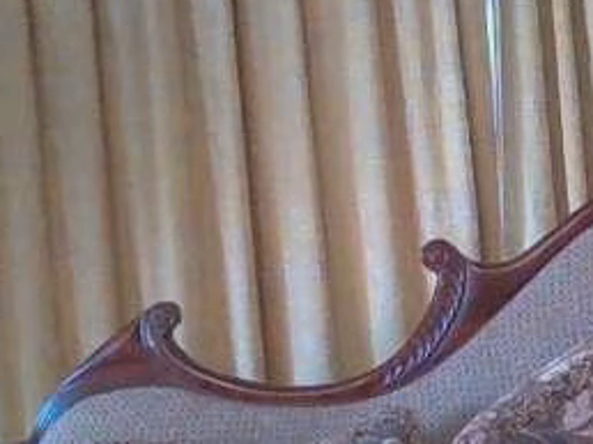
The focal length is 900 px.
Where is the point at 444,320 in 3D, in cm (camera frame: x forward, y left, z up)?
(171.0, -28.6, -19.1)

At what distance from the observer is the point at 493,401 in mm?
1589

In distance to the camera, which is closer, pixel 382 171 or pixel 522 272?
pixel 522 272

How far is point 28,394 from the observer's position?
2.478 meters

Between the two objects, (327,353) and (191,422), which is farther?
(327,353)

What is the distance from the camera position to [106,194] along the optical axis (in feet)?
7.928

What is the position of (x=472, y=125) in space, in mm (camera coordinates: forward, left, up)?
(2194, -430, 234)

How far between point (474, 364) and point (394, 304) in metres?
0.616

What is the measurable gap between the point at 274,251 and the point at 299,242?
2.92 inches

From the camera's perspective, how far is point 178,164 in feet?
7.741

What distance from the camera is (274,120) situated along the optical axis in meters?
2.311

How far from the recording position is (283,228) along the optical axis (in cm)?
230.7

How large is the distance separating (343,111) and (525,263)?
2.487 feet

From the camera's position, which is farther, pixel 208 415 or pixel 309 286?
pixel 309 286

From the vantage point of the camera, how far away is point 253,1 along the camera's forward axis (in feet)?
7.656

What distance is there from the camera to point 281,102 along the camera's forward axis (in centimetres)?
230.5

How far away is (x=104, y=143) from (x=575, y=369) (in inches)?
56.69

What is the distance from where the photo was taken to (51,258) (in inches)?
96.12

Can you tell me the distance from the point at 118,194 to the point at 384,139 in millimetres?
702

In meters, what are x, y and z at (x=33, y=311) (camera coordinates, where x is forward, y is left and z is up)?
(2.458, 0.678, -0.241)

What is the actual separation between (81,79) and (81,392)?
2.998 feet
